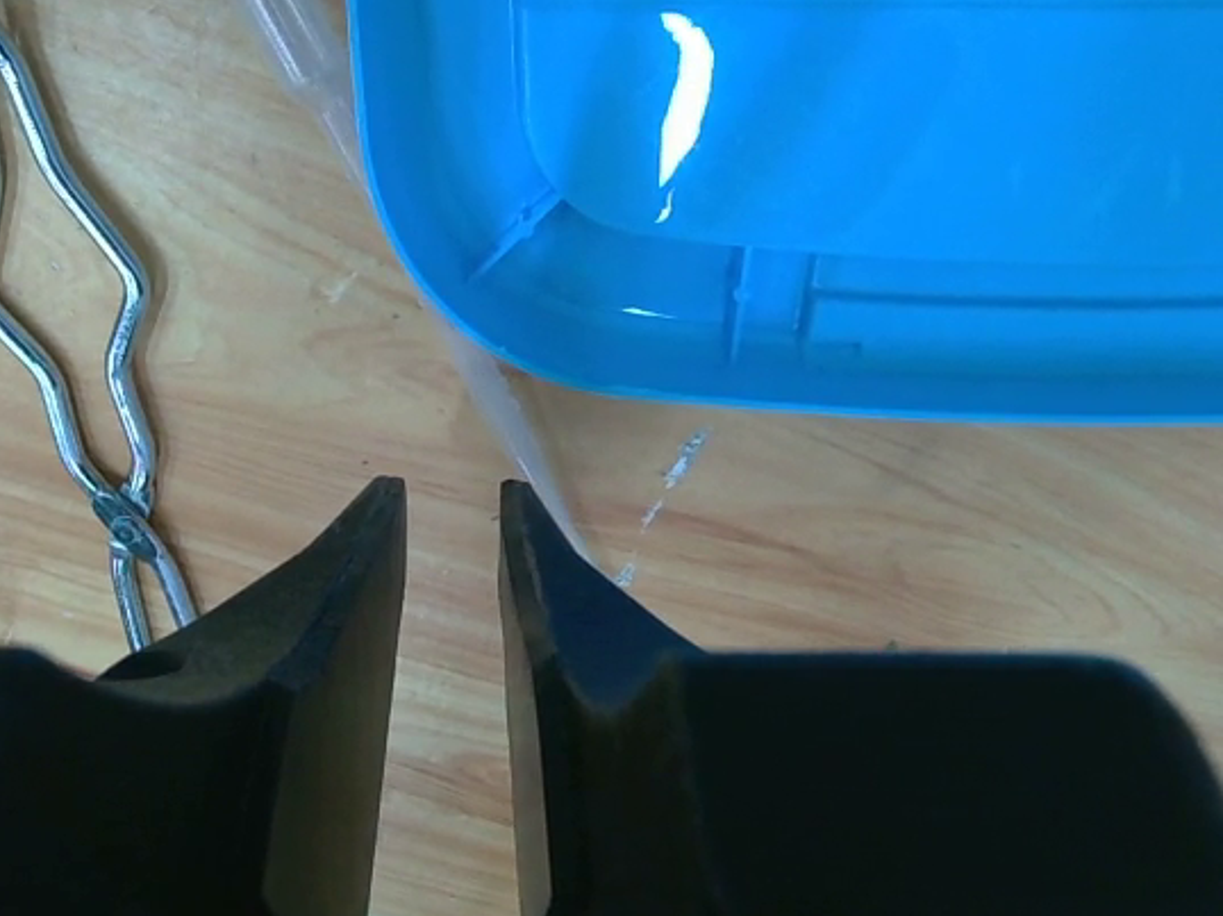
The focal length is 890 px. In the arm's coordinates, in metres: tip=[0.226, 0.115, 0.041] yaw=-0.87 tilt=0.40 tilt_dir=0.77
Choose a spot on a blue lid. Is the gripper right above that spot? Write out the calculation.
Blue lid: at (805, 128)
Where the gripper would land: (460, 417)
Gap right in the image ≈ 0.056 m
Gap up in the image ≈ 0.059 m
Image right, in the arm's axes = (cos(yaw), sin(yaw)) = (cos(-0.87), sin(-0.87)) = (0.645, -0.764)
Image up, in the arm's axes = (-sin(yaw), cos(yaw)) = (0.764, 0.645)
Move = gap right · image right + gap up · image up = 0.056 · (0.645, -0.764) + 0.059 · (0.764, 0.645) = (0.081, -0.005) m
Goal = tip + move = (0.226, 0.115) + (0.081, -0.005) = (0.307, 0.110) m
Distance to move = √(0.081² + (-0.005)²) = 0.081 m
Lined up (within 0.02 m)? 0.081 ≥ 0.02, so no
